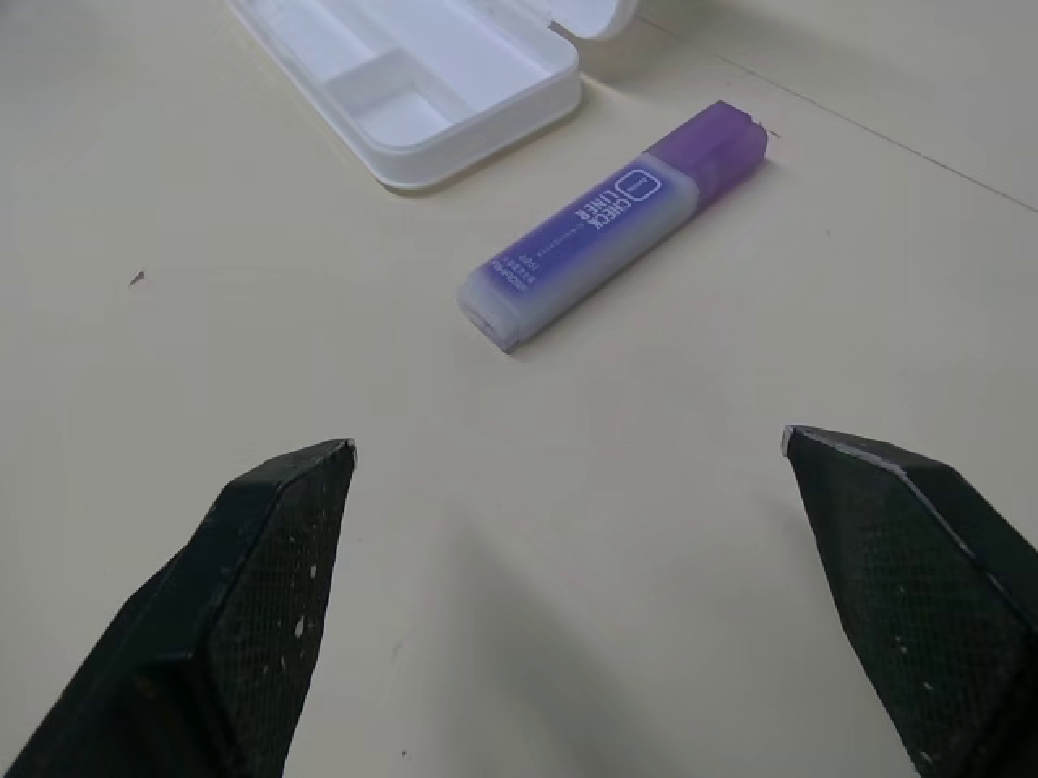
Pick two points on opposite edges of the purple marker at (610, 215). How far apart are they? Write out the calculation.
Physical size ~ 2.6 cm
Opposite edges: (592, 190), (638, 255)
Apparent size = sqrt((638 - 592)**2 + (255 - 190)**2) = 80 px
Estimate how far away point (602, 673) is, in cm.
13.0
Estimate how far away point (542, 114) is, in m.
0.238
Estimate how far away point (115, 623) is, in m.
0.059
